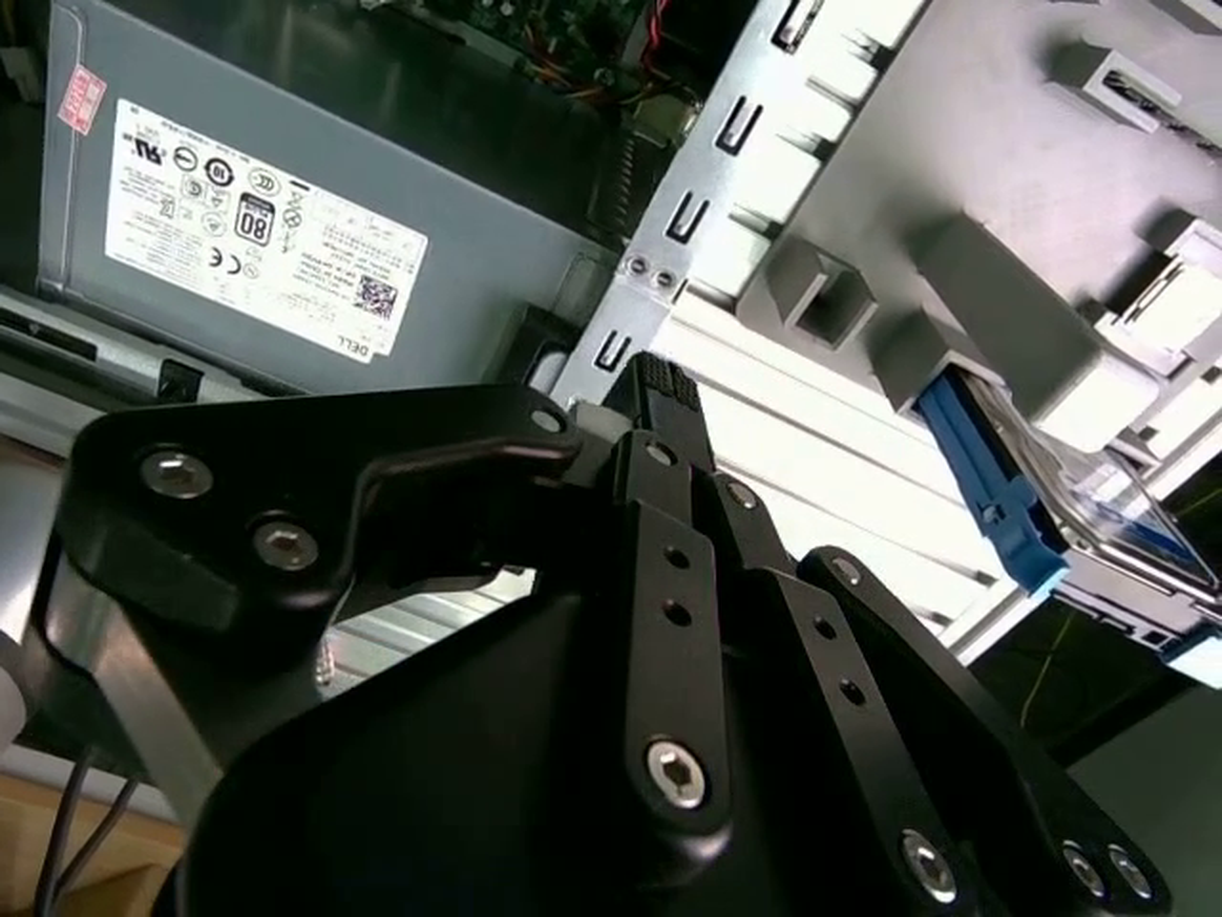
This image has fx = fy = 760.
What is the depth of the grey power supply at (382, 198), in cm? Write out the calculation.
Real size ≈ 13.6 cm
Edge pixels: (45, 182), (586, 209)
Size in the image = √((586 - 45)² + (209 - 182)²) = 542 px
Depth = focal length × real size / size in the image = 760 × 13.6 / 542 = 19.1 cm
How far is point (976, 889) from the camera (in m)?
0.065
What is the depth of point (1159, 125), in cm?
28.2
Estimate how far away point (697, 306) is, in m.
0.366
